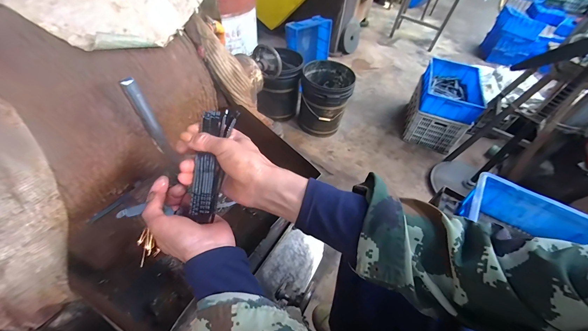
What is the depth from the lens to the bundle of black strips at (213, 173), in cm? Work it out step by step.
Opposite edges: (225, 109), (198, 223)
Actual size across the line of sight ≈ 15.9 cm
Apparent size = √((225 - 198)² + (223 - 109)²) = 117 px
Focal length ≈ 250 px
Distance from the camera = focal length · actual size / apparent size = 250 · 15.9 / 117 = 34.0 cm
